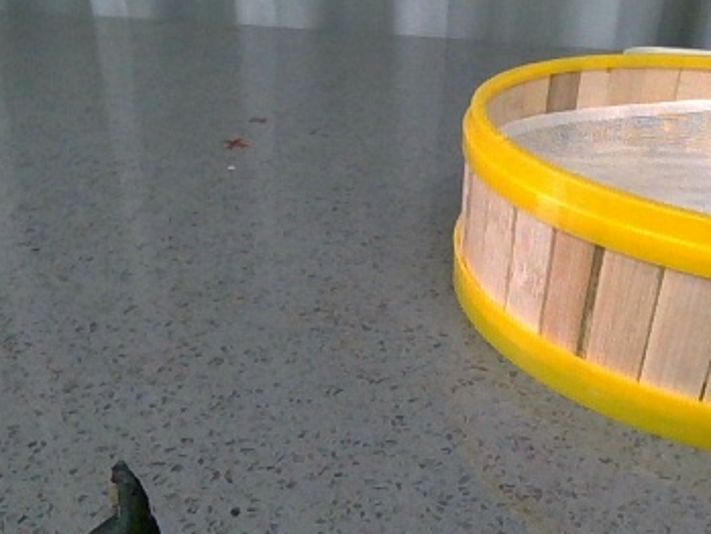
Along the viewing direction, how far away is the point at column 494, row 94? Round it.
That's 0.32m.
Along the viewing direction, how far away is the point at column 561, row 121? Round it.
That's 0.37m.
Along the viewing direction, how far away is the point at column 233, row 402? Round it.
That's 0.25m.
Along the viewing direction, how far away is the point at column 416, row 68? Round it.
That's 0.69m.
Along the viewing direction, how far away is the point at column 703, row 426? Round it.
That's 0.22m.
Along the viewing direction, how far away is the point at column 3, row 270? Round it.
That's 0.33m.
Kindly provide the distance between the point at column 416, row 68 and the point at column 3, row 270. Round it.
Roughly 0.44m.
